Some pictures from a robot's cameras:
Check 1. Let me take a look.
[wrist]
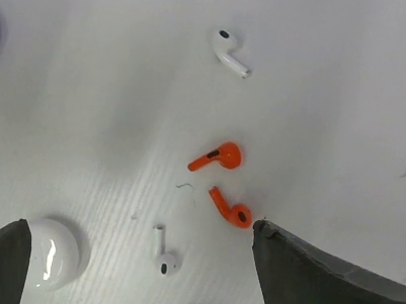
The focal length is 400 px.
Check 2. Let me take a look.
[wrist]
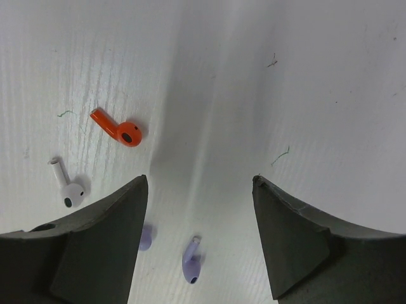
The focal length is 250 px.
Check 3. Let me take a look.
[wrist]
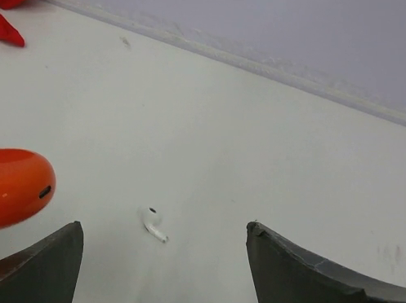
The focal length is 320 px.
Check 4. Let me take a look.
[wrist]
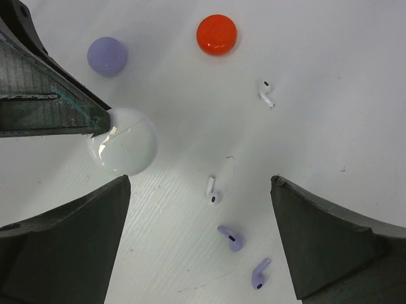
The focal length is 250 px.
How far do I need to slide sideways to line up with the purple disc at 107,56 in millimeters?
It comes to 117 millimeters left.
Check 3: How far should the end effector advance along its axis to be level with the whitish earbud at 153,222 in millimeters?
74 millimeters or so.
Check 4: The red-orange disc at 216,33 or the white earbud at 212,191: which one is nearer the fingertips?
My pick is the white earbud.
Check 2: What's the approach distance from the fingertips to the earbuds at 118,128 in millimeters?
18 millimeters ahead.
